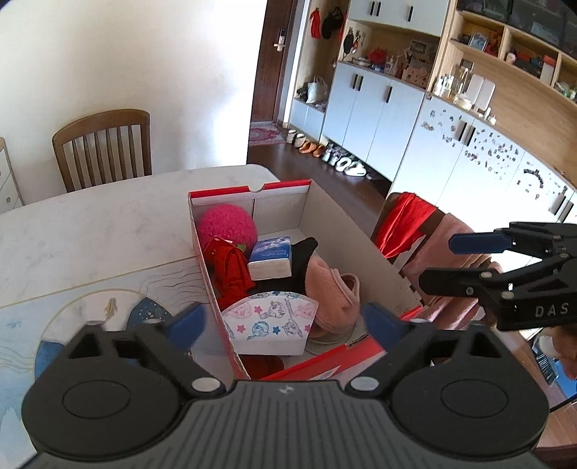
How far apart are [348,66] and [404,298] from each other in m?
2.44

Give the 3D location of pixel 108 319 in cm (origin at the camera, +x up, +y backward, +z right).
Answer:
(-11.0, -30.6, -24.7)

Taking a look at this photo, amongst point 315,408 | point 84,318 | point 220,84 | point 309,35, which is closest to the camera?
point 315,408

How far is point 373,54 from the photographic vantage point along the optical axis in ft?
6.76

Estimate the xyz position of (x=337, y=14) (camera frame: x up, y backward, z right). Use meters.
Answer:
(2.458, -2.131, 0.561)

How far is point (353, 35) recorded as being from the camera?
6.511ft

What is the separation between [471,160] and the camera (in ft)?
4.64

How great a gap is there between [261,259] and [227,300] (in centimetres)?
6.5

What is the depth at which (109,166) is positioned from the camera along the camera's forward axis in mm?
1004

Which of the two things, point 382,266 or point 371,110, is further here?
point 371,110

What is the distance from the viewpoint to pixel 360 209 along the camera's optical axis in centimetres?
200.1

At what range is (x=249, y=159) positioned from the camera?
2.33 meters

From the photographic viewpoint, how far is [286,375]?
215mm

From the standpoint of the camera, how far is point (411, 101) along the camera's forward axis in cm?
166.4

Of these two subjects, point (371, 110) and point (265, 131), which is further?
point (265, 131)

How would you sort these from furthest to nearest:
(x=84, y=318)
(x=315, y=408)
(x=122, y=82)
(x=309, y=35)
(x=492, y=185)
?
(x=309, y=35) → (x=492, y=185) → (x=122, y=82) → (x=84, y=318) → (x=315, y=408)

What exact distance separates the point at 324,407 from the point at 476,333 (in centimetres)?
6.5

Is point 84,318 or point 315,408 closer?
point 315,408

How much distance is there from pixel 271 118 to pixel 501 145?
2635 millimetres

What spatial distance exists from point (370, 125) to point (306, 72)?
1229mm

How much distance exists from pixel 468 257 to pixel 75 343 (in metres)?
0.68

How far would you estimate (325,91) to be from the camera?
2.60 meters

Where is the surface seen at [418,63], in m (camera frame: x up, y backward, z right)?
(1.471, -1.685, 1.101)
